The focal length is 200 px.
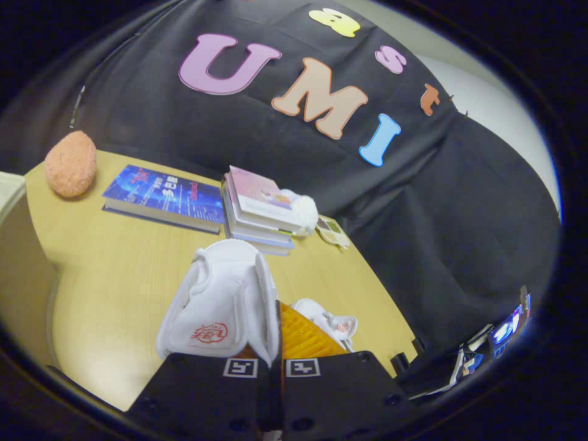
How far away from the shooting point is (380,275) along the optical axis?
1.103 m

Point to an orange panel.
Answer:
[302,334]

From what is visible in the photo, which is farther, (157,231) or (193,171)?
(193,171)

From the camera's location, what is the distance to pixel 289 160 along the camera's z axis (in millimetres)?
780

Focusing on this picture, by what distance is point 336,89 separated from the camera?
63.0 centimetres

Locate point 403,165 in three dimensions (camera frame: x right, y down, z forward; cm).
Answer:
(63.8, -36.1, 99.4)

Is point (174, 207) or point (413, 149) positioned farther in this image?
point (413, 149)

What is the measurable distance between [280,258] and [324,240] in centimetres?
25.9

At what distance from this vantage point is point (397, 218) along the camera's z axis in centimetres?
110.6

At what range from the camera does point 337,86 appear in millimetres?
620

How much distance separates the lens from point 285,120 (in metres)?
0.666

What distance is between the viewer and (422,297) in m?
0.905

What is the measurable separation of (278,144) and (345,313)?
0.681 meters

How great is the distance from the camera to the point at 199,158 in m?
0.648

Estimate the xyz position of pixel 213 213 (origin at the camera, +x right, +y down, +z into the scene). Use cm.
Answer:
(-17.4, -1.9, 41.3)

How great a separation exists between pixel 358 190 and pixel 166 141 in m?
0.890

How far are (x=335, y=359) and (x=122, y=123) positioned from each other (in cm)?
83.1

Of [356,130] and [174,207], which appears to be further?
[356,130]

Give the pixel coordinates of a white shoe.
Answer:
[222,301]
